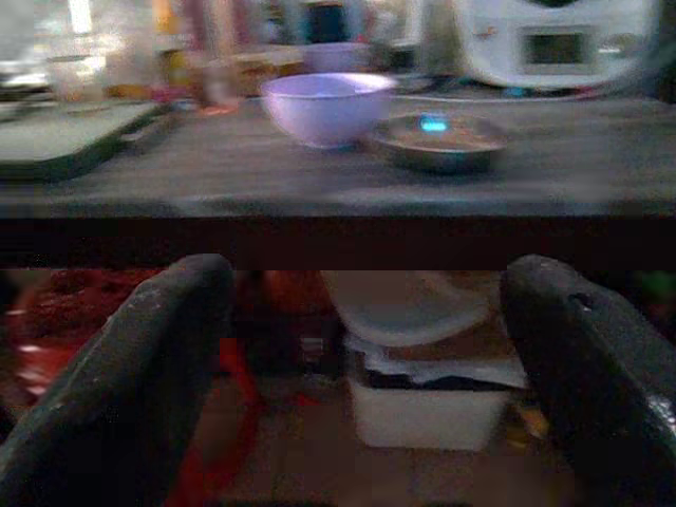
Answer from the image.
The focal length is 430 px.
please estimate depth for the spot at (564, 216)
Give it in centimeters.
roughly 34.3cm
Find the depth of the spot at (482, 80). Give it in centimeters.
roughly 69.3cm
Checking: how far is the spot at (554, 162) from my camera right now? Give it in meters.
roughly 0.407m
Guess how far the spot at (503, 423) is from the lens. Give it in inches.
roughly 36.4in
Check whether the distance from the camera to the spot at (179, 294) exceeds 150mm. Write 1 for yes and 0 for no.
0
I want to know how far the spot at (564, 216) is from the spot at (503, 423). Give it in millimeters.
roughly 723mm
